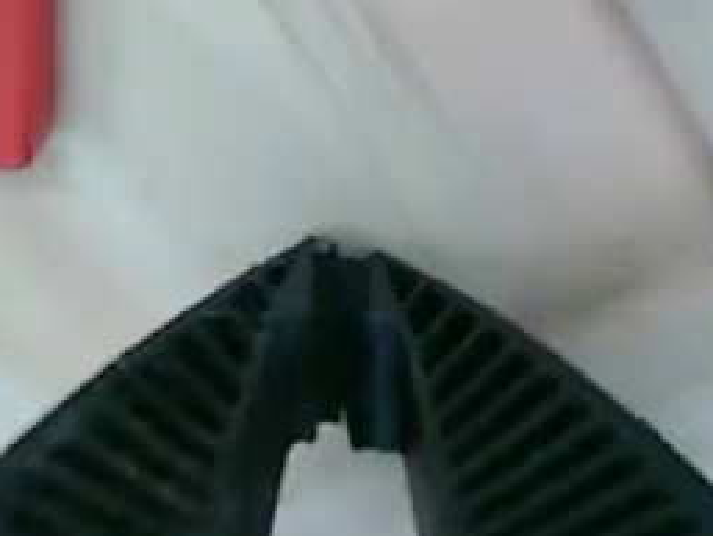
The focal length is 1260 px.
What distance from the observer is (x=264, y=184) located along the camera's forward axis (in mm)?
117

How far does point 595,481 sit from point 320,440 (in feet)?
0.141

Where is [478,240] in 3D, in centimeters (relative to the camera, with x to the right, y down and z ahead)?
(1.1, -0.3, 11.9)

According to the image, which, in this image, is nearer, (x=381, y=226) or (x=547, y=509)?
(x=547, y=509)

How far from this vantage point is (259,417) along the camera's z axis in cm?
10.6

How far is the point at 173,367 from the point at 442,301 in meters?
0.024

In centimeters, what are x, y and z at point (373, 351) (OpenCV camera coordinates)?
(0.1, 0.7, 11.2)

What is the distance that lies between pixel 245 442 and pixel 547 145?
0.123 feet

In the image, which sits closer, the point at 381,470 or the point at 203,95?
the point at 203,95

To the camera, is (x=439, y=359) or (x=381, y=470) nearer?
(x=439, y=359)

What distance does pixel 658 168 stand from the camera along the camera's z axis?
114 millimetres

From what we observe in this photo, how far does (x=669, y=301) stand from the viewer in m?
0.122

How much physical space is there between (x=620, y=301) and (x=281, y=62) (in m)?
0.040

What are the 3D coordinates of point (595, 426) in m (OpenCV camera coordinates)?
(0.019, 0.012, 0.100)

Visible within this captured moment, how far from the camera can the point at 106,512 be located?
9.5 cm

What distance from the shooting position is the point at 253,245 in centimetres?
12.0

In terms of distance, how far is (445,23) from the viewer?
107 mm

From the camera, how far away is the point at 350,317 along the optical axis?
0.119 metres

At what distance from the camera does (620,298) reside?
0.122 meters
